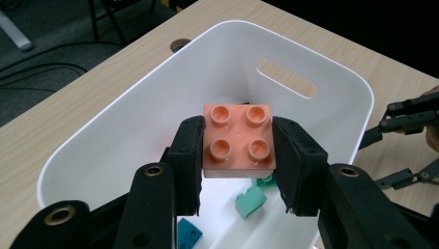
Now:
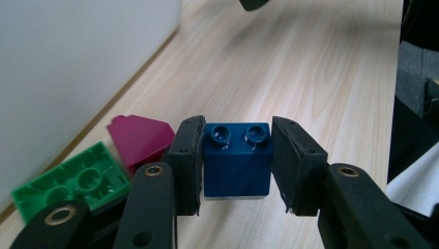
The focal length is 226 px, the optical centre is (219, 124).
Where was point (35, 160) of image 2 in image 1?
out of view
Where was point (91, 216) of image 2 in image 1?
on the gripper
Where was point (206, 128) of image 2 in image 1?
on the gripper
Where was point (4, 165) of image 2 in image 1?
out of view
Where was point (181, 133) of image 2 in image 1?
on the gripper
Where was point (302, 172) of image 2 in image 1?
on the gripper
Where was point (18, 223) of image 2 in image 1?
out of view
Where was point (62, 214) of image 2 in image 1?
on the gripper
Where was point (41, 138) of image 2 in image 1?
out of view
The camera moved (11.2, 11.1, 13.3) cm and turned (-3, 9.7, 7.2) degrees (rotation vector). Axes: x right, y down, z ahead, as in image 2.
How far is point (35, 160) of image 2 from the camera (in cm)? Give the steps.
In image 1: out of view, so can't triangulate
Depth by eye ≈ 12.0 cm
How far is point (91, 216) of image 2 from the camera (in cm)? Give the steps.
In image 1: it moves with the camera, so can't triangulate
Depth by eye ≈ 6.1 cm
